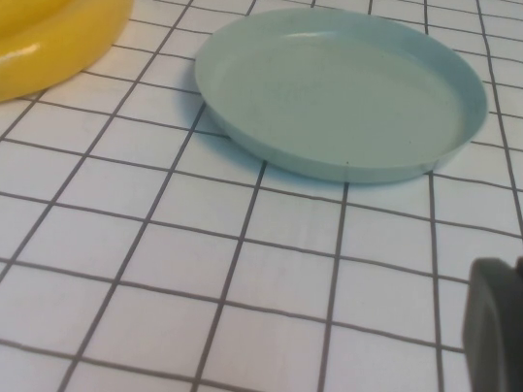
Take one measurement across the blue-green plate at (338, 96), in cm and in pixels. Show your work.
Real size ≈ 18.8 cm
Edge pixels: (194, 67), (482, 124)
Apparent size = √((482 − 194)² + (124 − 67)²) = 294 px
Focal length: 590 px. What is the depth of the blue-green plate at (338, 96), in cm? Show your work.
Distance = focal length × real size ÷ apparent size = 590 × 18.8 ÷ 294 = 37.7 cm
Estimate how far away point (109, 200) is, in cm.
31.9
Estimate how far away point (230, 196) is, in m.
0.330
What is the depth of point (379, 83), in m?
0.419
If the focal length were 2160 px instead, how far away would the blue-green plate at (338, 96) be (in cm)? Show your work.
Distance = focal length × real size ÷ apparent size = 2160 × 18.8 ÷ 294 = 138.1 cm
